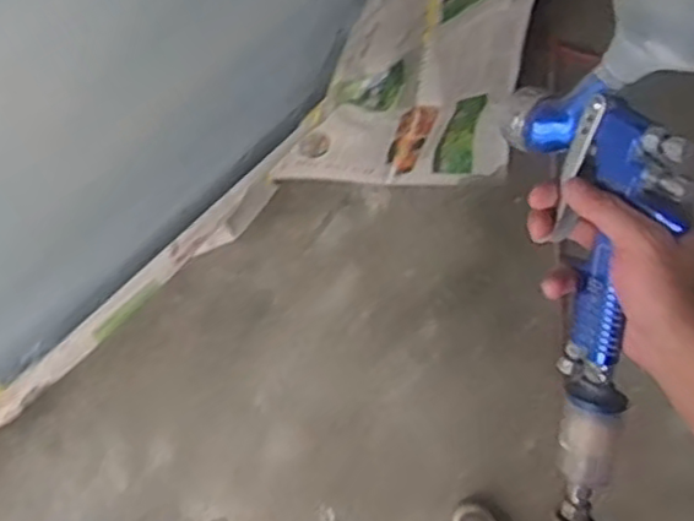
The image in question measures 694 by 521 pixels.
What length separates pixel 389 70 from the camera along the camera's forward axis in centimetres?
135.2

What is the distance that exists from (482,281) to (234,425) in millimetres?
604

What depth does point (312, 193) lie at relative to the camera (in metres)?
1.70

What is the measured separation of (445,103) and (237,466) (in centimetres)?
85.7

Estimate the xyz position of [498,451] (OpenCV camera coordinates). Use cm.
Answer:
(29.6, 37.8, 154.4)

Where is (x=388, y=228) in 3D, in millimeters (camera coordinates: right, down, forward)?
(86, -71, 1673)

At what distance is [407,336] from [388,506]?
33.9 centimetres

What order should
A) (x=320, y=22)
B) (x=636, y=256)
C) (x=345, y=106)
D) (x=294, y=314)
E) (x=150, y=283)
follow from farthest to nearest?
(x=294, y=314)
(x=345, y=106)
(x=150, y=283)
(x=320, y=22)
(x=636, y=256)

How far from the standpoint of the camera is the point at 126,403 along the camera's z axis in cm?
157.0

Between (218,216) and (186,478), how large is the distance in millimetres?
550

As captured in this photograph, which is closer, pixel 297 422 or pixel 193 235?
pixel 193 235

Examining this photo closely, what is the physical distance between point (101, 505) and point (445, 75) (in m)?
1.10

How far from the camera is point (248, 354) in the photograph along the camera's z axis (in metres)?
1.59

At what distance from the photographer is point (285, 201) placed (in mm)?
1699

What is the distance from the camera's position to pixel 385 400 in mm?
1526

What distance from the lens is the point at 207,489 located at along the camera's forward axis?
1.49 m

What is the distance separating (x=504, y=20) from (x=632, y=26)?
1.16m

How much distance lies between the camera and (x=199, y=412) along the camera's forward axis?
1.56 m

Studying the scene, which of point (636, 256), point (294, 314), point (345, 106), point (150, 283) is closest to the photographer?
point (636, 256)

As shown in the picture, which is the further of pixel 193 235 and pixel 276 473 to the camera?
pixel 276 473

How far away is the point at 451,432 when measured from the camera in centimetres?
153.4

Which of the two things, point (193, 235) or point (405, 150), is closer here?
point (193, 235)

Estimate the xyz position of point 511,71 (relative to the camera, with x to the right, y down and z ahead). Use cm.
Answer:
(34.9, -40.5, 164.8)
